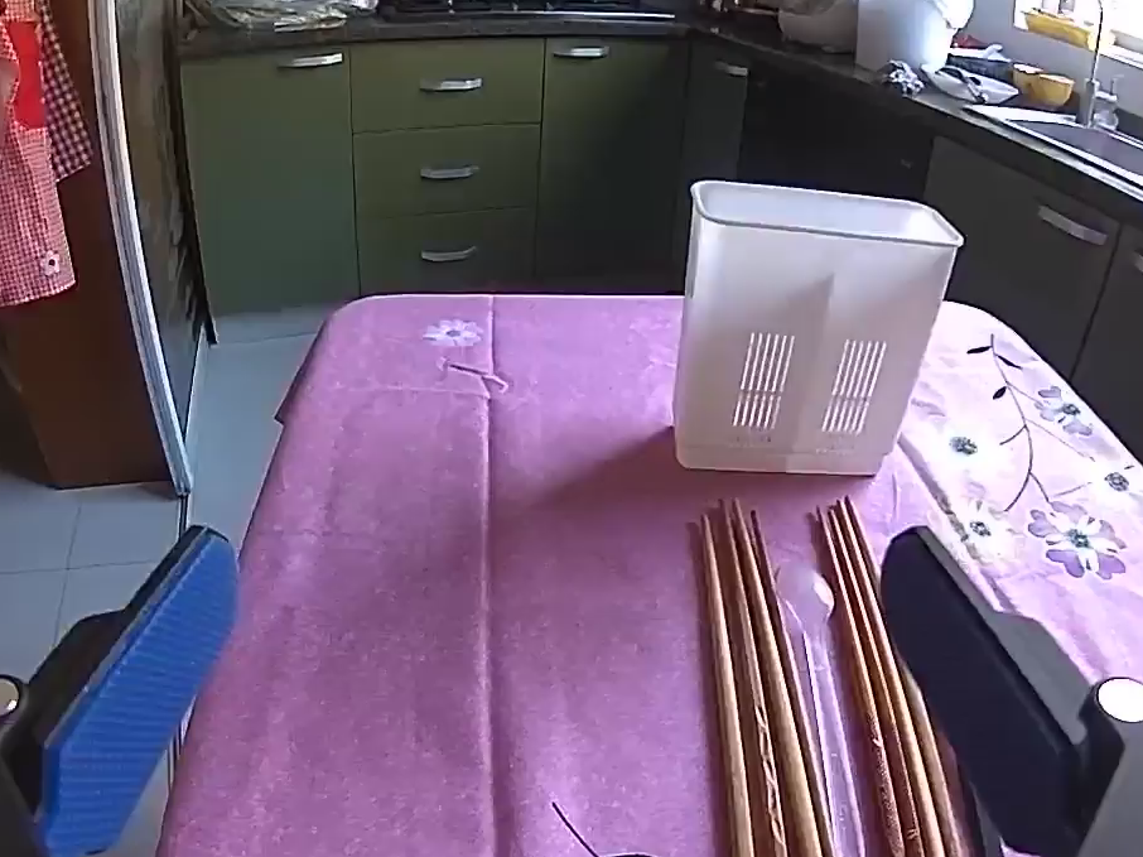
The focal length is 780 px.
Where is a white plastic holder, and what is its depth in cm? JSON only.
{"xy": [813, 298], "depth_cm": 38.8}
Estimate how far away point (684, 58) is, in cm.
193.5
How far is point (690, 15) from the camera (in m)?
1.997
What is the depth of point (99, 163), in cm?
107.4
